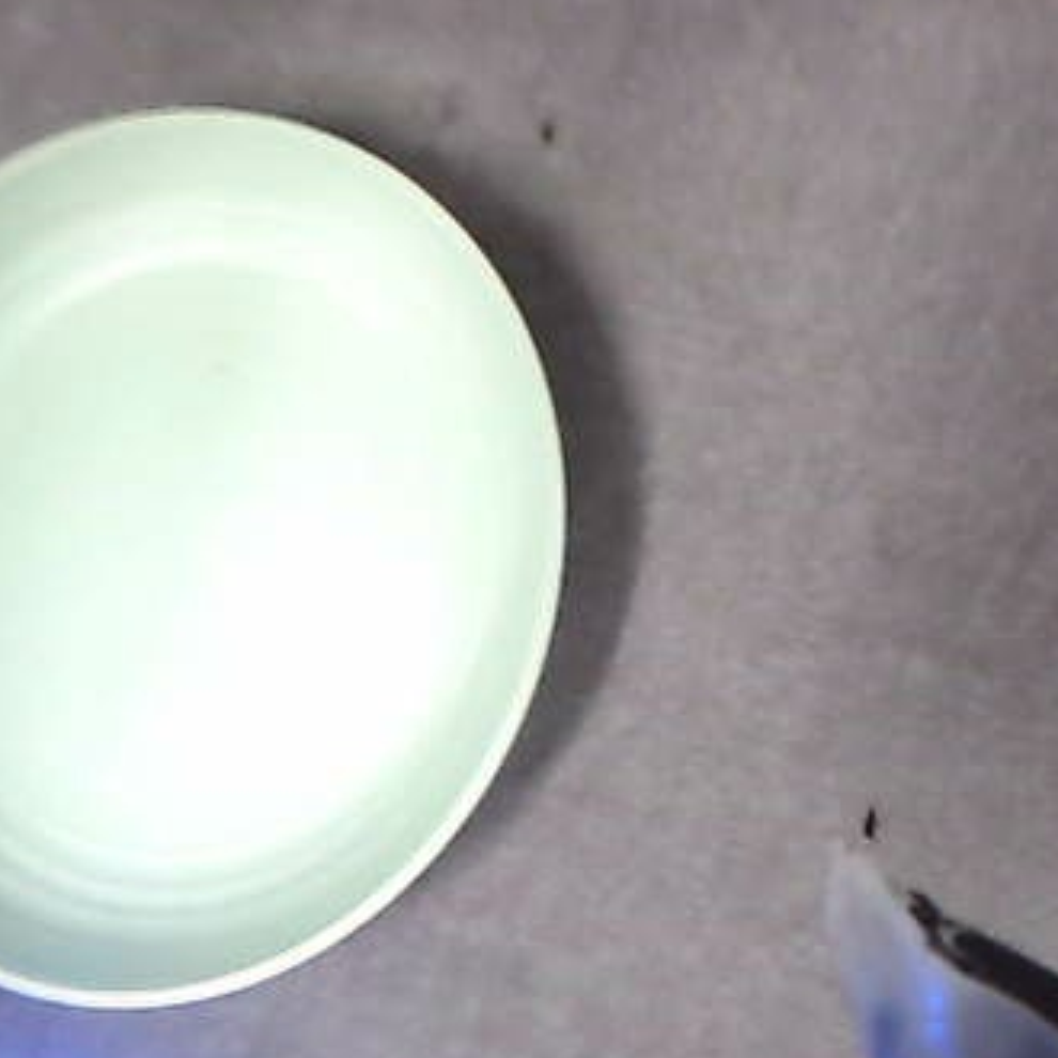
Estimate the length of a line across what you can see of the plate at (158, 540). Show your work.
Actual size ≈ 19.5 cm
Edges: (160, 113), (160, 1001)
Apparent size = 1001 − 113 = 888 px
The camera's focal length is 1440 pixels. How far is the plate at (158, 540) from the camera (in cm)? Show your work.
Depth = focal length × actual size / apparent size = 1440 × 19.5 / 888 = 31.6 cm
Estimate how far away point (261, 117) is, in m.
0.313
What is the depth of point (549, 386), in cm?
31.1
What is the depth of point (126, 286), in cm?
34.2
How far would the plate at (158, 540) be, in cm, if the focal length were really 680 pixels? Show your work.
Depth = focal length × actual size / apparent size = 680 × 19.5 / 888 = 14.9 cm
